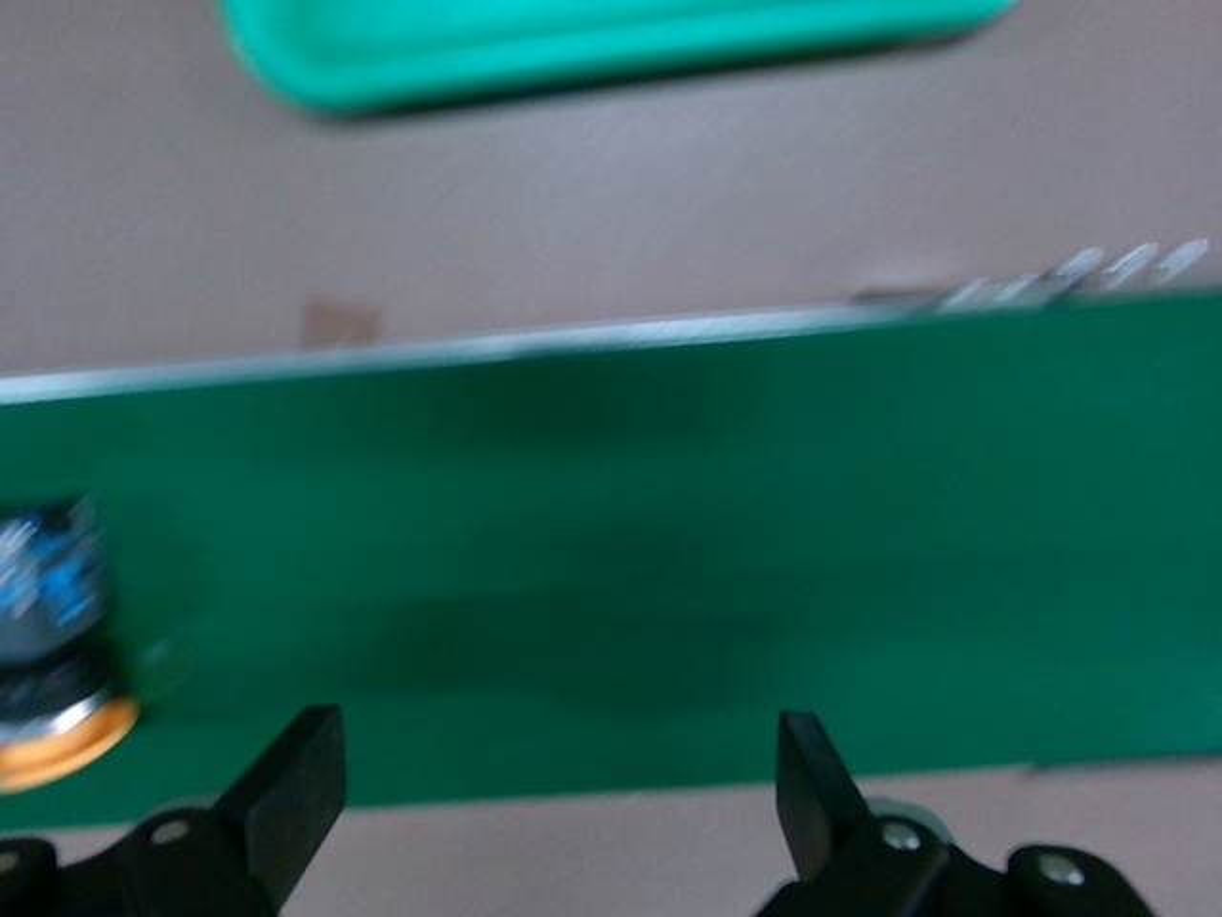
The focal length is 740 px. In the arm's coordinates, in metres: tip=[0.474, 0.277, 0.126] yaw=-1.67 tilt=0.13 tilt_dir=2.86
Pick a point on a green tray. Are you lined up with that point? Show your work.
Green tray: at (333, 56)
Going straight down, the gripper lands at: (582, 611)
Offset right in the picture ≈ -0.080 m
Offset up in the picture ≈ 0.168 m
Picture right, in the arm's axes = (cos(yaw), sin(yaw)) = (cos(-1.67), sin(-1.67)) = (-0.099, -0.995)
Picture up, in the arm's axes = (-sin(yaw), cos(yaw)) = (0.995, -0.099)
Move = offset right * picture right + offset up * picture up = -0.080 * (-0.099, -0.995) + 0.168 * (0.995, -0.099) = (0.175, 0.063) m
Target = tip + move = (0.474, 0.277) + (0.175, 0.063) = (0.649, 0.340) m
Length of the move = sqrt(0.175^2 + 0.063^2) = 0.186 m
Lined up (within 0.02 m)? 0.186 >= 0.02, so no
